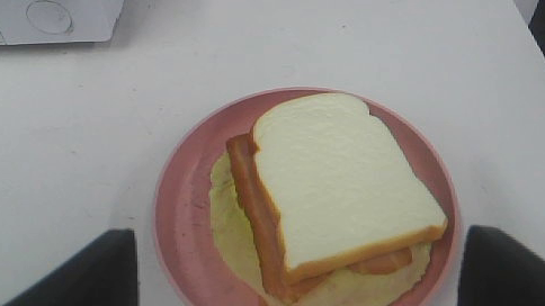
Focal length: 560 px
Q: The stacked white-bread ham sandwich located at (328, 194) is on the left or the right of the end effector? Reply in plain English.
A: Going by the photo, right.
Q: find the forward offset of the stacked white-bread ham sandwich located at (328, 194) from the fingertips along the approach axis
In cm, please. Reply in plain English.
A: Around 22.4 cm forward.
